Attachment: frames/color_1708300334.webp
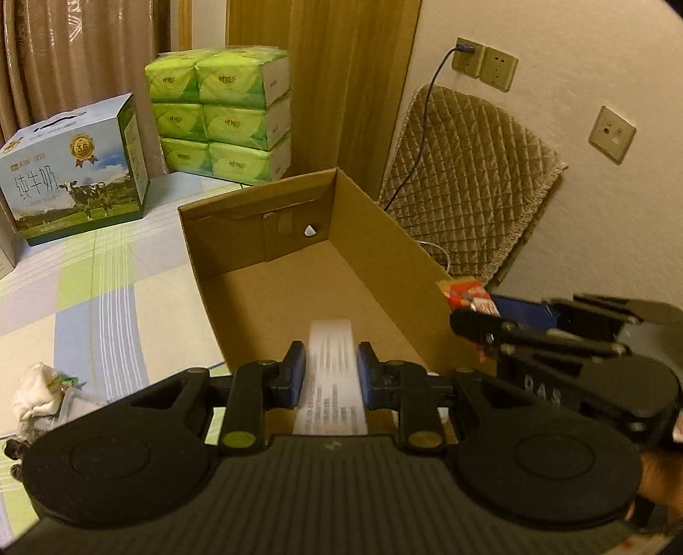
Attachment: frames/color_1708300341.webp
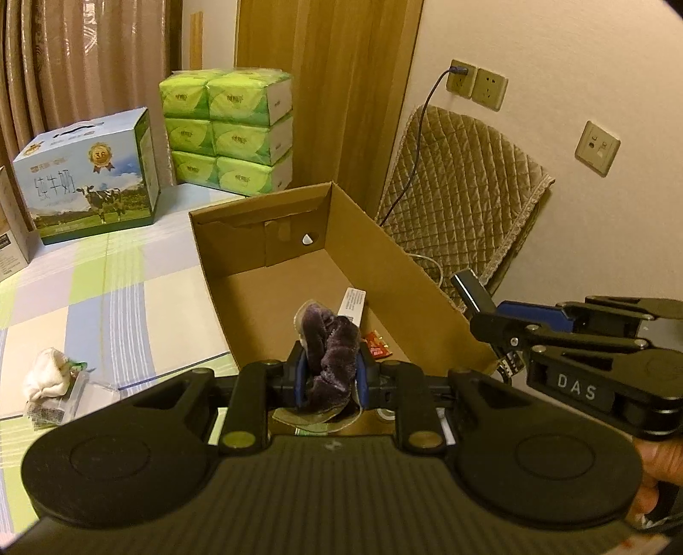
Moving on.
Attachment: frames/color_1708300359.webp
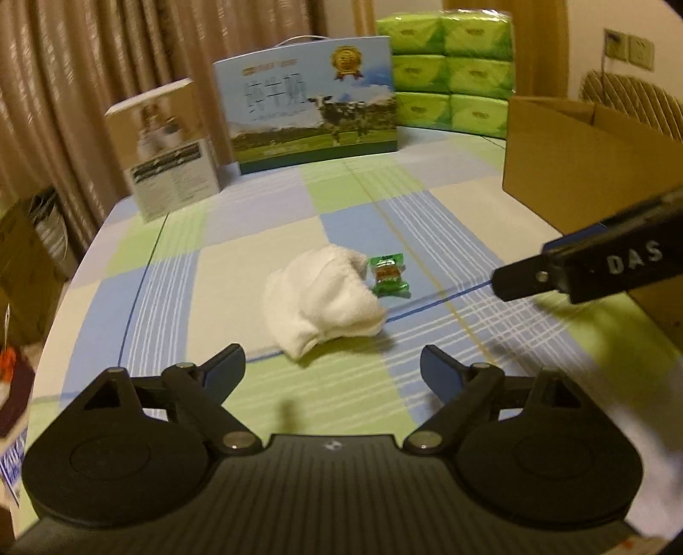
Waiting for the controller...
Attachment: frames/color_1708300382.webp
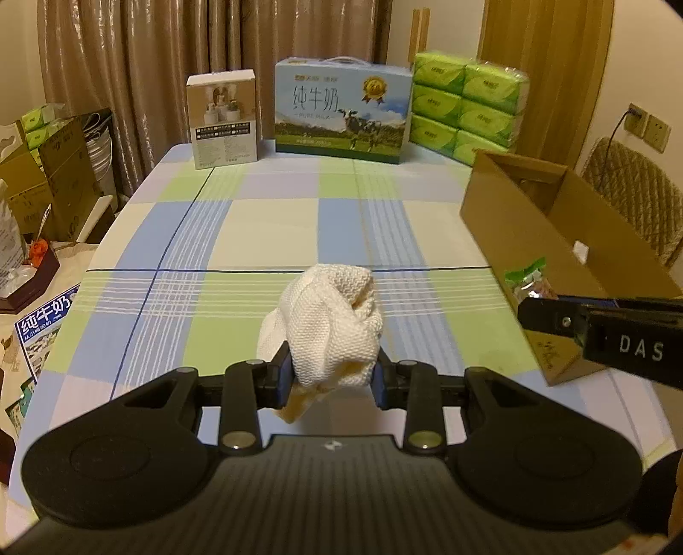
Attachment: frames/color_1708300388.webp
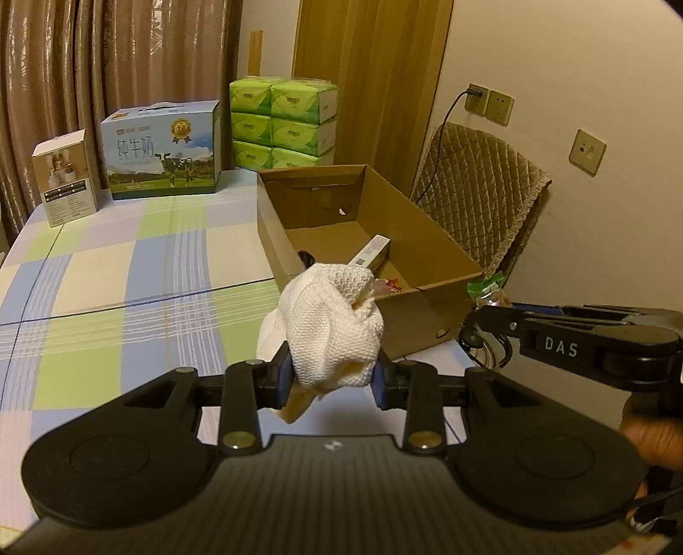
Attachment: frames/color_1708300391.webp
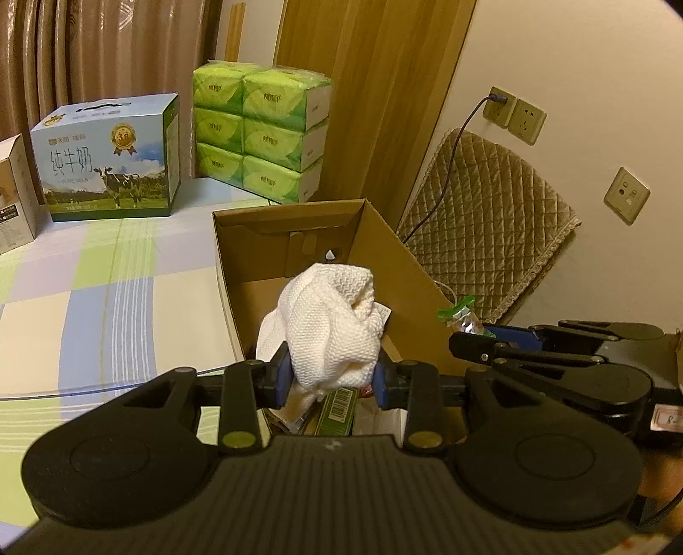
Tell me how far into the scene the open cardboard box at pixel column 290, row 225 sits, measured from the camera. ~419 millimetres
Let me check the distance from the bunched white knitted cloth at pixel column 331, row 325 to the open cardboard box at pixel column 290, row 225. ~304 millimetres
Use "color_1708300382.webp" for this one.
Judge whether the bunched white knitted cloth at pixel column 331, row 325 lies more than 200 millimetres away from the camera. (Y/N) N
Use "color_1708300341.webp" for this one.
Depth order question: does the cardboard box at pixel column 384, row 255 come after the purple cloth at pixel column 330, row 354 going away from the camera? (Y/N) Y
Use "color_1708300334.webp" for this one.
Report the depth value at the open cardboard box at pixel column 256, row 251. ~440 millimetres
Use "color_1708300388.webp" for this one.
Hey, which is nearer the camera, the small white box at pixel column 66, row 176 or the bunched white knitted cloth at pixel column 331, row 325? the bunched white knitted cloth
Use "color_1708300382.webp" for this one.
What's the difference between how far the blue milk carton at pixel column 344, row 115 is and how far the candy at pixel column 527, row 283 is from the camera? ~431 millimetres
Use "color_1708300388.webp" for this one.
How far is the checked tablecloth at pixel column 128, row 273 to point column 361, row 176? ~472 millimetres
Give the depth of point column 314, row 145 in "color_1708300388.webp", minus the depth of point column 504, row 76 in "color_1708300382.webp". 199 millimetres
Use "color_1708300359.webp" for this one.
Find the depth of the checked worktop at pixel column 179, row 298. ~294 millimetres
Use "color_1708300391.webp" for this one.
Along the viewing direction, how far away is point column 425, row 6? ~552 millimetres
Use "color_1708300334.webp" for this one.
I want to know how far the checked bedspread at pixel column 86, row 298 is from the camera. ~375 millimetres
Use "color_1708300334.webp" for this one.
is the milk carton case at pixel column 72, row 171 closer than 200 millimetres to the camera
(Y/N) N
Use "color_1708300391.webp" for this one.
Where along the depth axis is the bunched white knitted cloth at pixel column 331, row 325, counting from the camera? ~133 millimetres
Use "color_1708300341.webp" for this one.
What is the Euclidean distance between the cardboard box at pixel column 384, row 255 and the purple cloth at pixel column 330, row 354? ~278 millimetres
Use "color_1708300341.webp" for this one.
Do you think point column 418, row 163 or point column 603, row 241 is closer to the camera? point column 603, row 241
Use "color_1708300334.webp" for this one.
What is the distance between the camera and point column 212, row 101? ~466 millimetres
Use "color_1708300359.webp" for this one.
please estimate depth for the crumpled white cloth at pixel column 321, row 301 ~208 millimetres
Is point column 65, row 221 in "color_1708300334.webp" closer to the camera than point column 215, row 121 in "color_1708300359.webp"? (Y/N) Y
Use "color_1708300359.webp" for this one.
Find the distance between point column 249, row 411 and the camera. ~198 millimetres
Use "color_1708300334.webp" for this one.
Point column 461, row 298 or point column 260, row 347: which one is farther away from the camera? point column 260, row 347
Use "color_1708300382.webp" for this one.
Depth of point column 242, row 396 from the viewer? ~80 millimetres
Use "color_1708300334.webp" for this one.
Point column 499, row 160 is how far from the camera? ~599 millimetres
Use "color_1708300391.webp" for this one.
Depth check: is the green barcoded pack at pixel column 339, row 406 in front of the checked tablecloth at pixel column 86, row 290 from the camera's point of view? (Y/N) Y
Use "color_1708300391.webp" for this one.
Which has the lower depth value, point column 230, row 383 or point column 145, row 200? point column 230, row 383
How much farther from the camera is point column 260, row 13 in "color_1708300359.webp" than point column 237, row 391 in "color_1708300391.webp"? 911 millimetres
